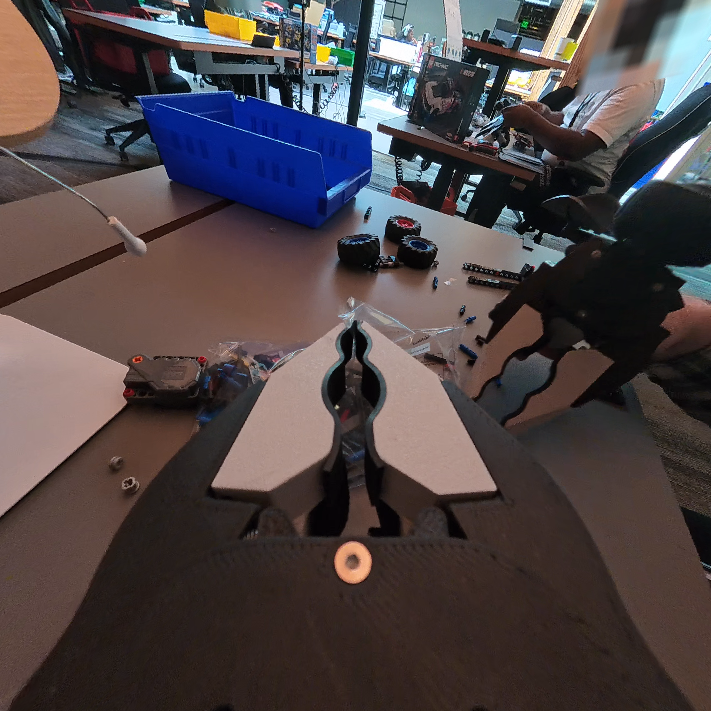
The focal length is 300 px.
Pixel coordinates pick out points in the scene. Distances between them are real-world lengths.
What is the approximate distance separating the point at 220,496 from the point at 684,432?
1974 mm

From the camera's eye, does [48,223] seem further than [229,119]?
No

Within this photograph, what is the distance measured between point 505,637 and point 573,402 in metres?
0.214

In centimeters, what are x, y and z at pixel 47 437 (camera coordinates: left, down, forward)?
(19.6, 5.2, 19.1)

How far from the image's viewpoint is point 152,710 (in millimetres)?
36

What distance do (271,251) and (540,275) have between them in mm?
312

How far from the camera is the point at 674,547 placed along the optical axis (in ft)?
0.710

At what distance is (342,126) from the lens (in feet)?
1.715

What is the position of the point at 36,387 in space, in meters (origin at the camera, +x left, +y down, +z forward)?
(0.226, 0.023, 0.211)

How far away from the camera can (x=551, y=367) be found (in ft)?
0.737

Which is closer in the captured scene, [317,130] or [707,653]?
[707,653]

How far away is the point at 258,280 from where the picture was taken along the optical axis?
0.345 m

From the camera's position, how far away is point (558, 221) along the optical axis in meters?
1.683

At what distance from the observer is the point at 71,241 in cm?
33.4

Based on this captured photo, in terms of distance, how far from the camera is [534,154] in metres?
1.591

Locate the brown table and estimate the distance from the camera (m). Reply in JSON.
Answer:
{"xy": [230, 277], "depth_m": 0.340}

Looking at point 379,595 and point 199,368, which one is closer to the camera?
point 379,595

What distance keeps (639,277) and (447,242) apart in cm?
34.9
